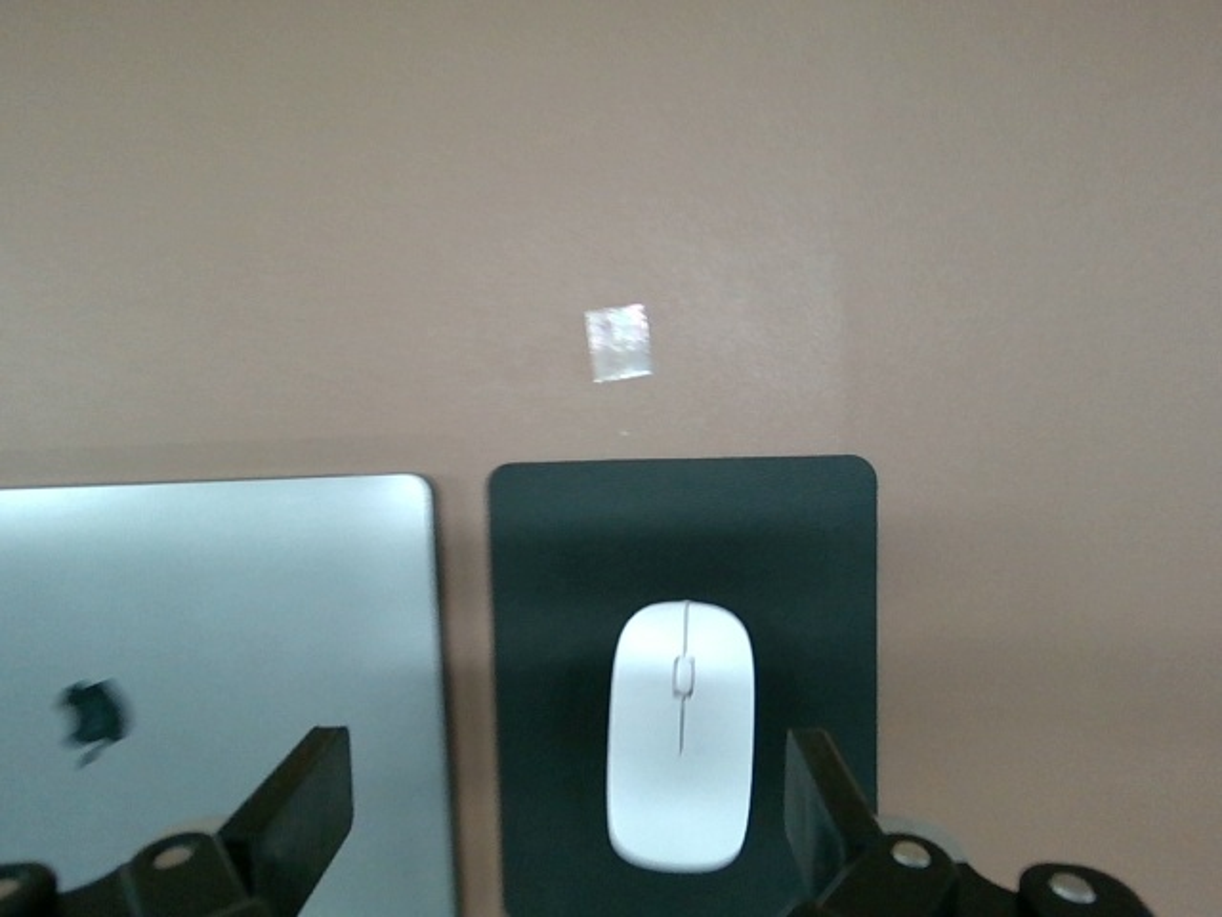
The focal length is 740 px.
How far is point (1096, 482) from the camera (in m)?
0.299
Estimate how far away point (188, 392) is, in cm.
32.2
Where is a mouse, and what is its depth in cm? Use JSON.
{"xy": [680, 721], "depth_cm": 30.2}
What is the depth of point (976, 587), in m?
0.305
